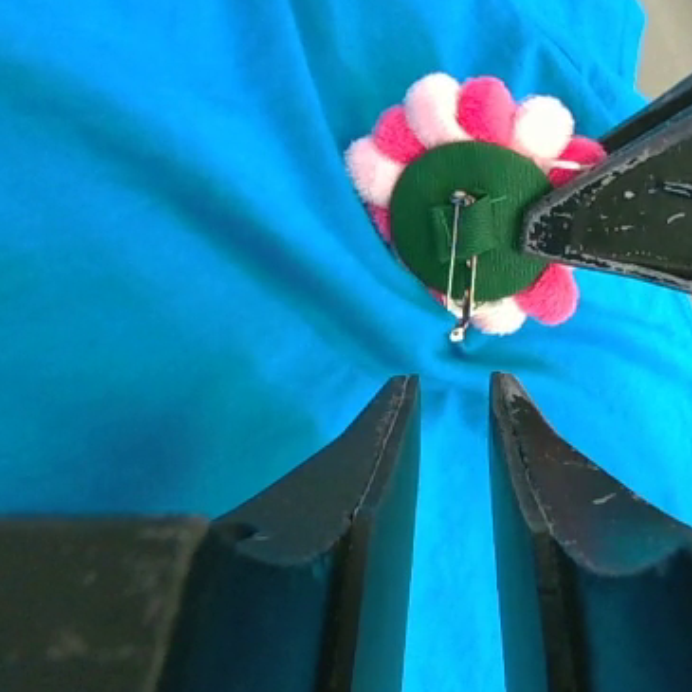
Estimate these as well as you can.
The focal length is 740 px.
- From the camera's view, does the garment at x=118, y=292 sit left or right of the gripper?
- left
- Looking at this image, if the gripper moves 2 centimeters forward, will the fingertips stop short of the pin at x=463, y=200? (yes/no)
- yes
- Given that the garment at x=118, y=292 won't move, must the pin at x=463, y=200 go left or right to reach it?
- left
